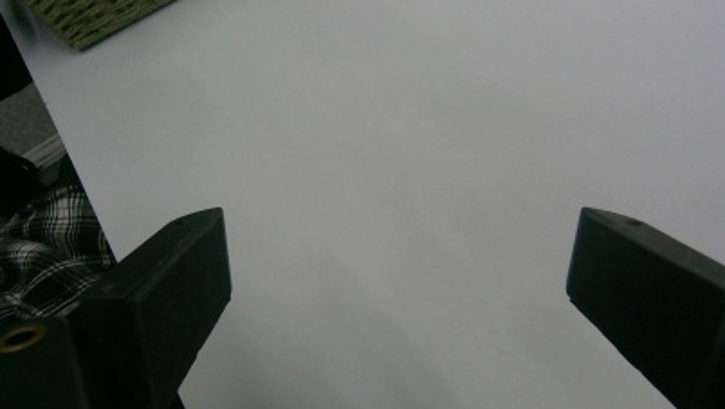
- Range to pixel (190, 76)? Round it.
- 33 centimeters
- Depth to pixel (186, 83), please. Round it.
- 33 centimeters
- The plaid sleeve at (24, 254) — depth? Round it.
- 31 centimeters
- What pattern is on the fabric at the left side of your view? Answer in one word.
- Plaid
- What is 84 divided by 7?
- It's 12
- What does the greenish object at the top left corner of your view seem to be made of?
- It seems to be made of a woven material, like wicker or cord.
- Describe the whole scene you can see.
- You are looking at a mostly bare, pale surface with your two dark gripper fingers reaching in from the left and right. The edge of a woven greenish object shows at the top left. Past the surface's left edge there is some black and white fabric and a bit of grey floor.
